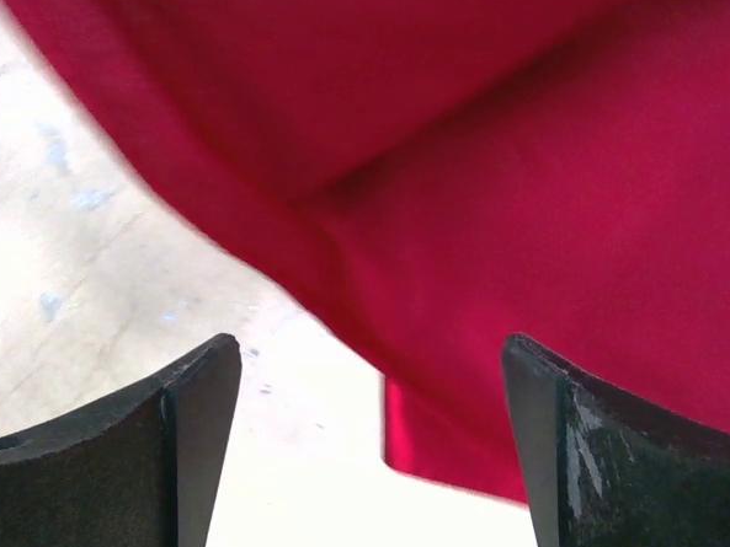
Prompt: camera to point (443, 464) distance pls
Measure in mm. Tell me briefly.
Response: Depth: 250 mm.

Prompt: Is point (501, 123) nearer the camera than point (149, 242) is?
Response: Yes.

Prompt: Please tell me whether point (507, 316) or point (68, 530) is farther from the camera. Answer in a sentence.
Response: Point (507, 316) sits farther back.

